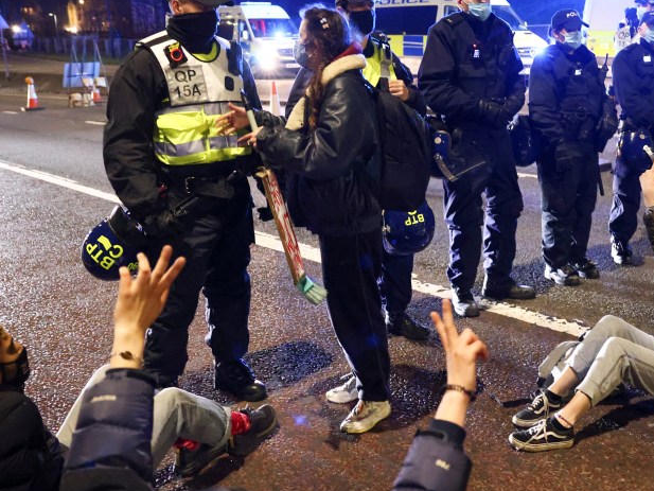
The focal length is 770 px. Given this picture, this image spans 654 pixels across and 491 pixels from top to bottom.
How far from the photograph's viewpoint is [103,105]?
76.2ft

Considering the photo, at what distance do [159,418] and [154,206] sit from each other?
3.36 feet

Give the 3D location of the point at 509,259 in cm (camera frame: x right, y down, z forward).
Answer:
(129, 10, 536)

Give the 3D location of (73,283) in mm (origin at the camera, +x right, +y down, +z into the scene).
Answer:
(-1983, 300, 6207)

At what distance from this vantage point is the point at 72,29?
80686mm

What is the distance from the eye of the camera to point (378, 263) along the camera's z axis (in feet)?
12.2

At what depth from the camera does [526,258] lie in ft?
20.8

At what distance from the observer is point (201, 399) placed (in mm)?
3329

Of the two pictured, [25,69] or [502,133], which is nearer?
[502,133]

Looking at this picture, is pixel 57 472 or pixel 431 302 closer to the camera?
pixel 57 472

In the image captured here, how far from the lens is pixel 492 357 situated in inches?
174

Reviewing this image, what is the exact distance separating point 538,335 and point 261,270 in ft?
8.11

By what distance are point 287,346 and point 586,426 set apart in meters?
1.92

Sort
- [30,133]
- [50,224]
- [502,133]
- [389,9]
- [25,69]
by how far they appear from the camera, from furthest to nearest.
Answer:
[25,69]
[389,9]
[30,133]
[50,224]
[502,133]

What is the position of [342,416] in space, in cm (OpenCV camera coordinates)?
(8, 86, 388)

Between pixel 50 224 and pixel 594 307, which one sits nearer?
pixel 594 307

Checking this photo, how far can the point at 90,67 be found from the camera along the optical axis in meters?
28.8

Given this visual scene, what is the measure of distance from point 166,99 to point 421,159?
4.00ft

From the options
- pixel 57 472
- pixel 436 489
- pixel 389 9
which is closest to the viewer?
pixel 436 489

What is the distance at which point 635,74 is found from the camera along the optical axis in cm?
612

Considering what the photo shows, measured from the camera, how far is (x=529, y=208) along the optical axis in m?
8.09

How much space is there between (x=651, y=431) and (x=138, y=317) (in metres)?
2.61

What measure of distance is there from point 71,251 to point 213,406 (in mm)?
4289
